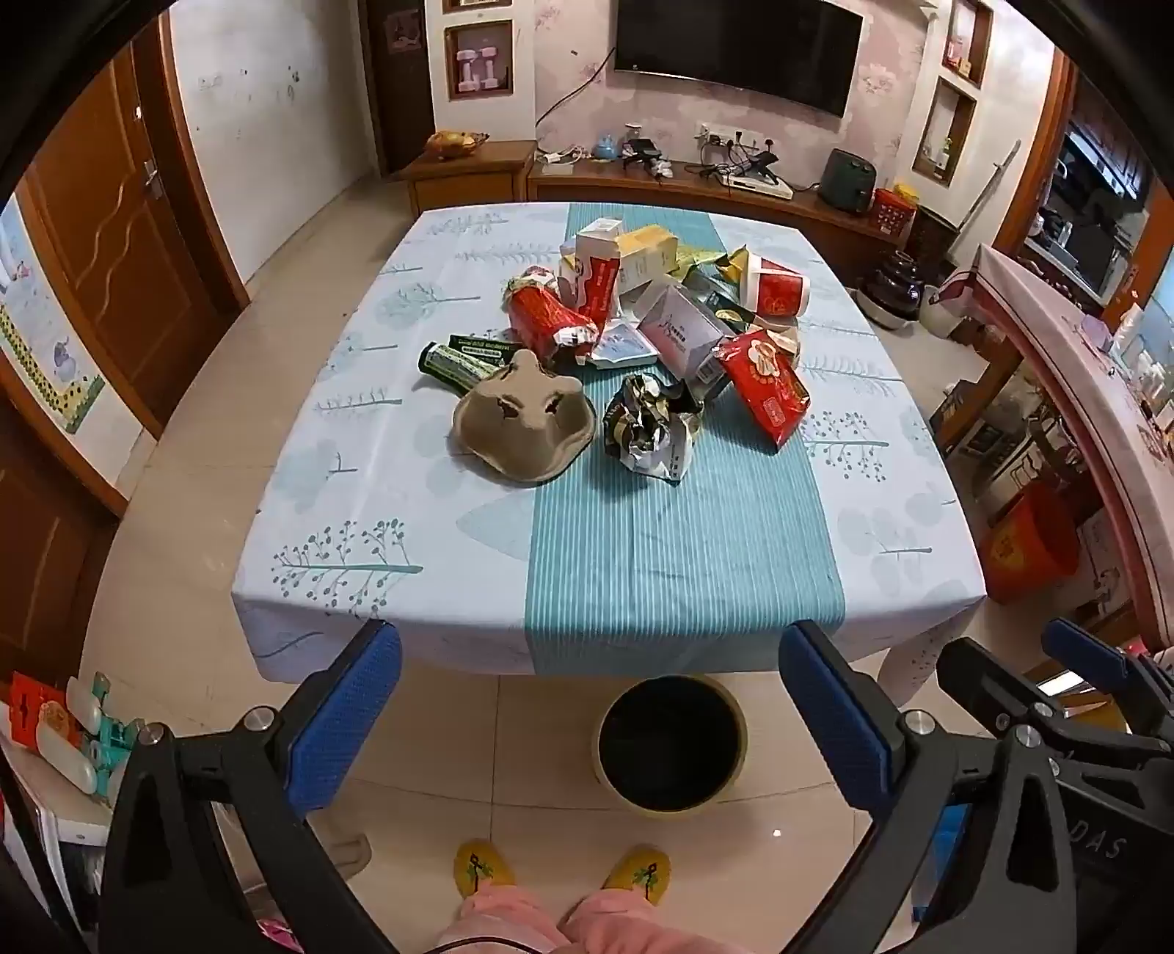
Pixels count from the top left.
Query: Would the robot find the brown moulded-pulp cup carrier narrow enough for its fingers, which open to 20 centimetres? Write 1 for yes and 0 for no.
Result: 1
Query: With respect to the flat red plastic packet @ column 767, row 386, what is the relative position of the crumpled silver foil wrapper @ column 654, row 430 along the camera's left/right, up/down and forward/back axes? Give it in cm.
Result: left: 10.3, down: 4.5, back: 3.3
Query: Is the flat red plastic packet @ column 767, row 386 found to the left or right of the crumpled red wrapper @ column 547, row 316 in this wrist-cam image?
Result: right
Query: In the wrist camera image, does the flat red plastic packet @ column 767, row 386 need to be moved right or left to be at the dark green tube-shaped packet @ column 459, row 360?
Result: left
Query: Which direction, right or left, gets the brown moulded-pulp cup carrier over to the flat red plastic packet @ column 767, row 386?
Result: right
